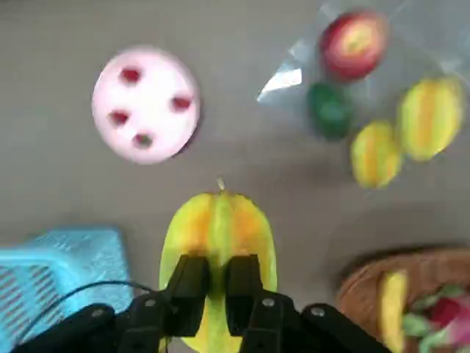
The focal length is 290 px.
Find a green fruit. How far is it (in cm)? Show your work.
Position in the image: (330, 110)
Edges: (320, 82), (339, 138)
Size in the image = √((339 − 320)² + (138 − 82)²) = 59 px
Real size ≈ 9.3 cm
Distance = focal length × real size / size in the image = 290 × 9.3 / 59 = 45.7 cm
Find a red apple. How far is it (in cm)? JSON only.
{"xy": [353, 42], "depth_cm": 34.0}
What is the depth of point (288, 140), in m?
0.536
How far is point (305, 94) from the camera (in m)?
0.511
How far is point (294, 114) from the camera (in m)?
0.522
